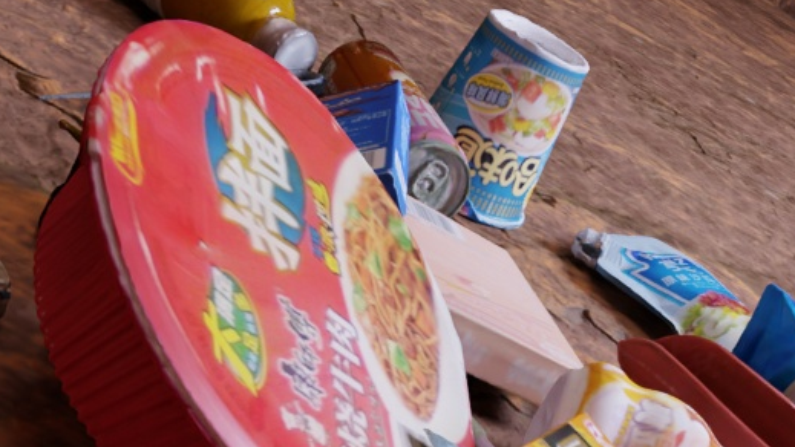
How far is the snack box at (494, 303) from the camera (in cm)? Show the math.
Edges: (410, 199), (543, 397)
True span parallel to the image plane ≈ 11.7 cm
Span in the image = √((543 − 410)² + (397 − 199)²) = 239 px
Focal length ≈ 1410 px
Depth = focal length × true span ÷ span in the image = 1410 × 11.7 ÷ 239 = 69.0 cm
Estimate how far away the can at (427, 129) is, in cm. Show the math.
Edges: (334, 48), (465, 199)
True span parallel to the image plane ≈ 11.7 cm
Span in the image = √((465 − 334)² + (199 − 48)²) = 200 px
Depth = focal length × true span ÷ span in the image = 1410 × 11.7 ÷ 200 = 82.5 cm
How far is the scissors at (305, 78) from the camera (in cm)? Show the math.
Edges: (20, 87), (327, 85)
True span parallel to the image plane ≈ 16.5 cm
Span in the image = √((327 − 20)² + (87 − 85)²) = 307 px
Depth = focal length × true span ÷ span in the image = 1410 × 16.5 ÷ 307 = 75.8 cm
